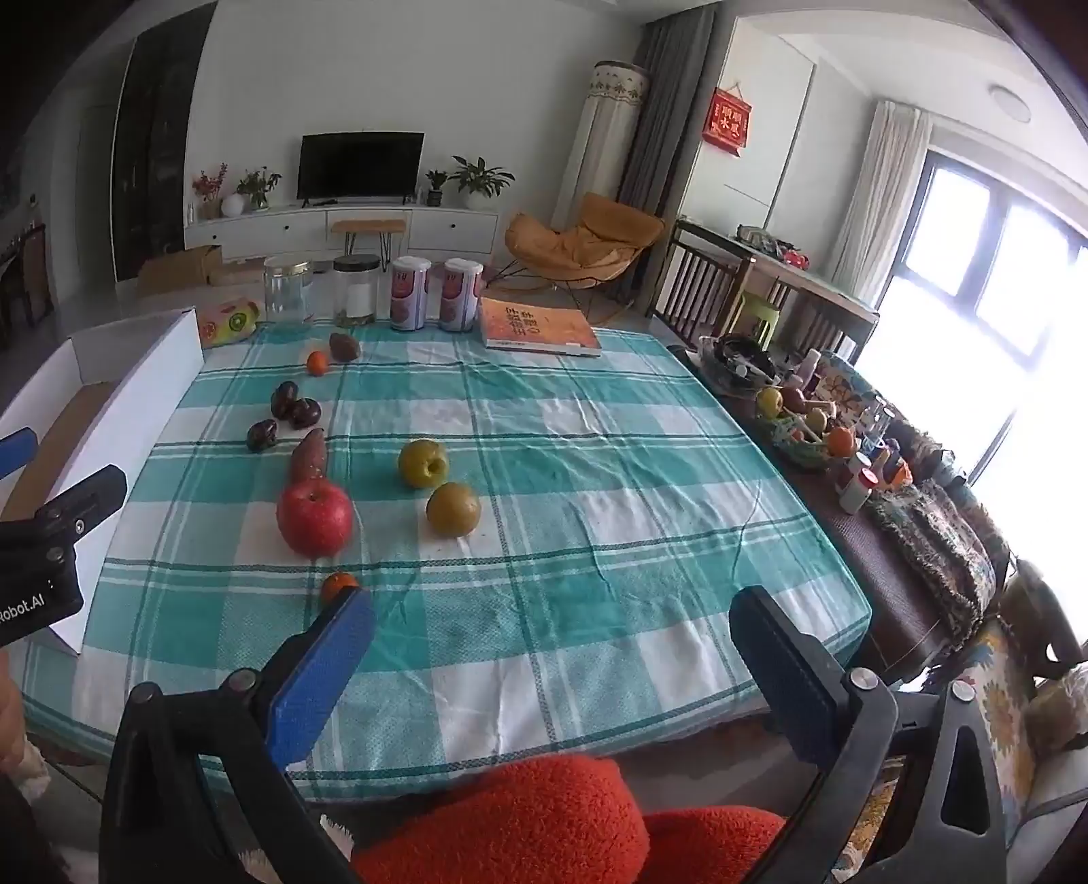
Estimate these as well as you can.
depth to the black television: 2.036 metres
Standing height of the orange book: 0.033 metres
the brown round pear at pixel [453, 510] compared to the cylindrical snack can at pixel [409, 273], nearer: The brown round pear
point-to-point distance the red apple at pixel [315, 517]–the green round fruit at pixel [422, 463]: 0.114 metres
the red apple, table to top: 0.053 metres
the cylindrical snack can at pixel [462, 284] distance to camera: 0.623 metres
